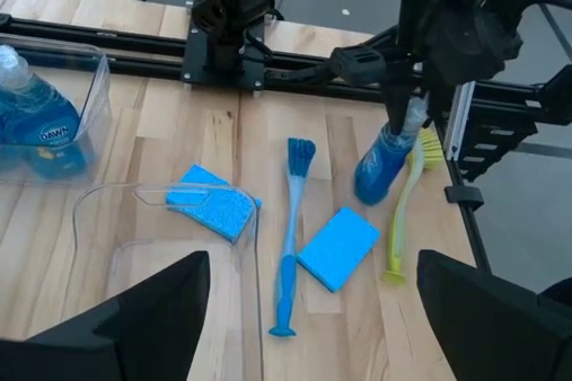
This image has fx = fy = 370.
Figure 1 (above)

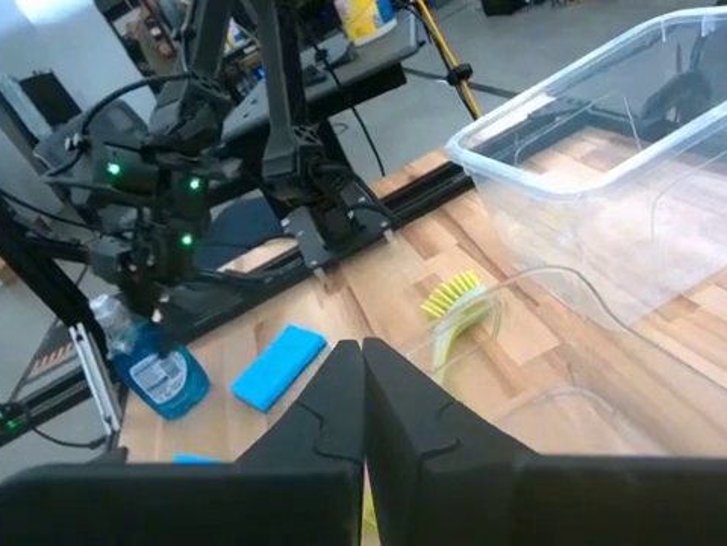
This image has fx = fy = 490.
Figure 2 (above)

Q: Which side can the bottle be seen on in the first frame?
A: right
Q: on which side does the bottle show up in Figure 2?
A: left
